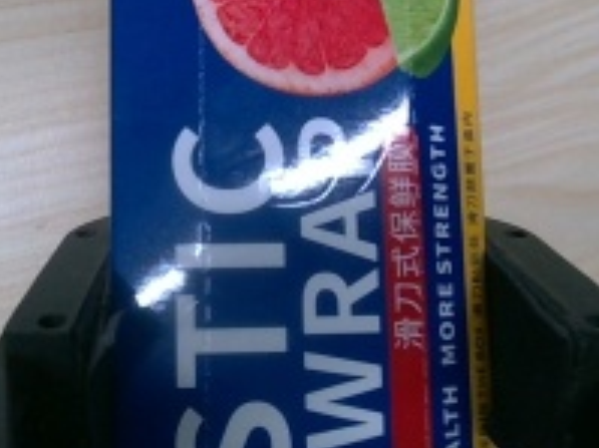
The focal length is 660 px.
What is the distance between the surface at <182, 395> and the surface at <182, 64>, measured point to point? ~4.4 cm.
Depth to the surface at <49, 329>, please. ~6.8 cm.
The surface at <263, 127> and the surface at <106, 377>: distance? ~3.8 cm.
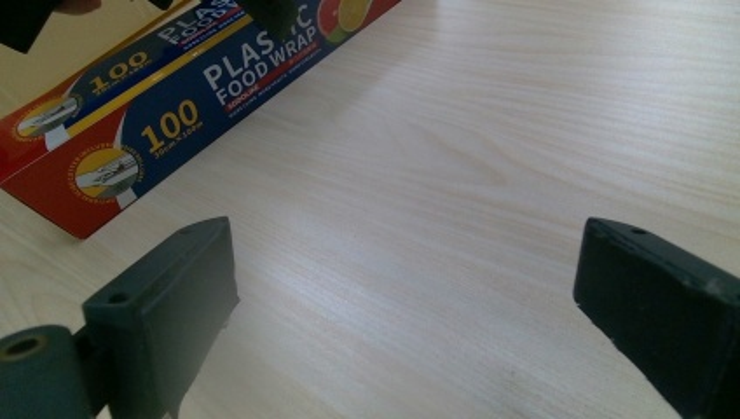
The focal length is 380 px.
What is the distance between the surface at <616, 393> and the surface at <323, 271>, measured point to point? ~12.4 cm.
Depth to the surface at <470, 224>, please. ~18.2 cm.
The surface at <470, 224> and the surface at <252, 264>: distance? ~10.8 cm.
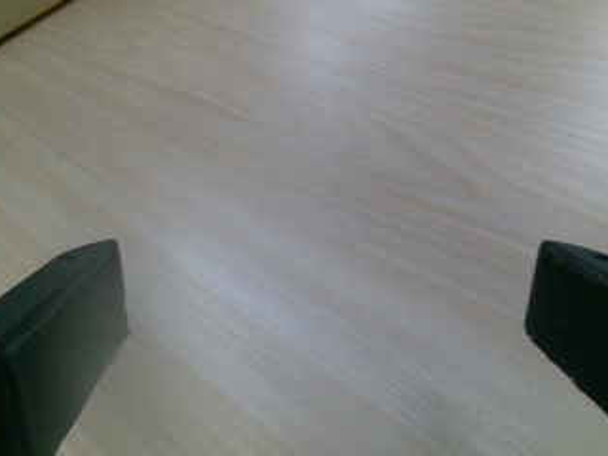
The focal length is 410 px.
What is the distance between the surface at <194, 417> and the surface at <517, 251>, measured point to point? ~14.1 cm.
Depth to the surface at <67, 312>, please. ~6.6 cm.
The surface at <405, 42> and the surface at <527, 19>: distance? ~7.5 cm.
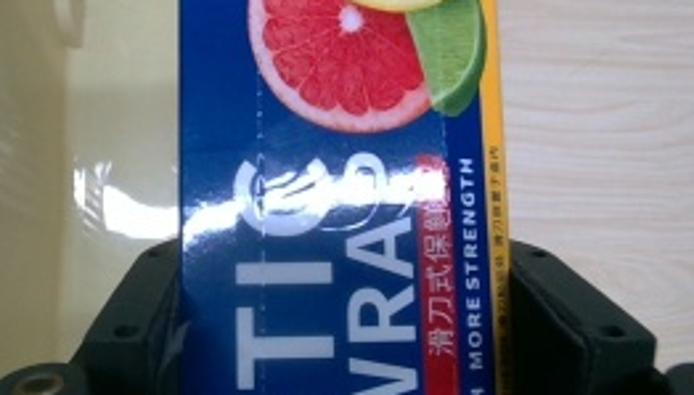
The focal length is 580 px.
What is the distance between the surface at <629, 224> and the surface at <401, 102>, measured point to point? ~38.8 cm.
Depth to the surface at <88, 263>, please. ~32.6 cm.
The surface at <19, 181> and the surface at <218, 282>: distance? ~22.1 cm.
